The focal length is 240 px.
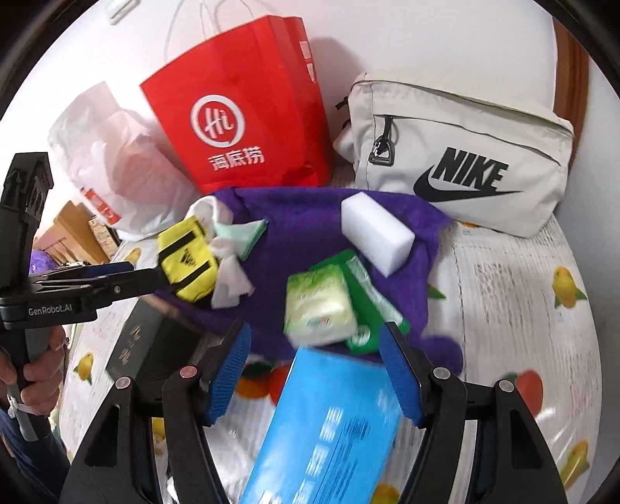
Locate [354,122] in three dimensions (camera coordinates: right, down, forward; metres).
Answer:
(0.052, -0.186, 0.272)

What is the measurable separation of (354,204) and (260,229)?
13.9 cm

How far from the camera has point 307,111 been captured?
0.260m

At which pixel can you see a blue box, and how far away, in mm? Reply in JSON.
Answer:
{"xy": [329, 427], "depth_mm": 128}

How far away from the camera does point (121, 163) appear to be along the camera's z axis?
0.264 metres

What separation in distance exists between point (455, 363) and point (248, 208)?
0.341m

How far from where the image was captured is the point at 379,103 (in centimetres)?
23.5

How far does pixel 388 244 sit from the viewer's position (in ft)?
0.693

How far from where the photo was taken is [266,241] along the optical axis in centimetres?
31.4

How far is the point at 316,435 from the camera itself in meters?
0.127

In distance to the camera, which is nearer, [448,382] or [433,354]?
[448,382]

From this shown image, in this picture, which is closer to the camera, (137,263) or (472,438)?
(472,438)

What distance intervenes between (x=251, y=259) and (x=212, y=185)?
174 millimetres

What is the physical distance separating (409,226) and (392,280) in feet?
0.227

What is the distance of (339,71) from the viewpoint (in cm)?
28.7

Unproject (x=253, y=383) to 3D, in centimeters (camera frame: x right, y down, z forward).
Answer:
(-6.2, 12.0, 21.3)

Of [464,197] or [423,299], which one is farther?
[464,197]

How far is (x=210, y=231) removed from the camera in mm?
288
